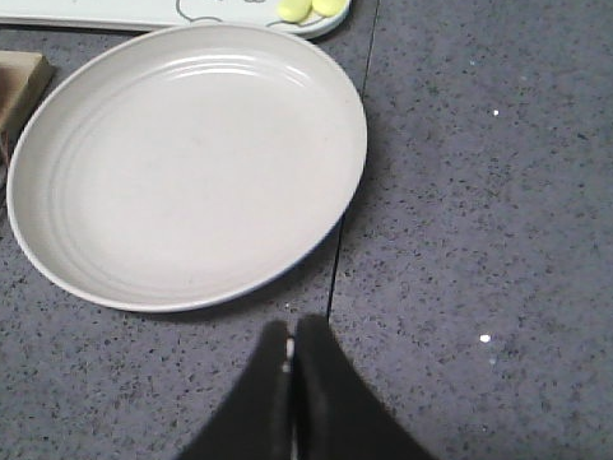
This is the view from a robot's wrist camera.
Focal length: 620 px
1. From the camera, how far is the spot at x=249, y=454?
approx. 3 in
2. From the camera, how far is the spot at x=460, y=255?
approx. 12 in
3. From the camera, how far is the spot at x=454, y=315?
approx. 11 in
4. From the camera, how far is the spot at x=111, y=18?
approx. 17 in
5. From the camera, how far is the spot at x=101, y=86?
approx. 15 in
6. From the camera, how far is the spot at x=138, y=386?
approx. 11 in
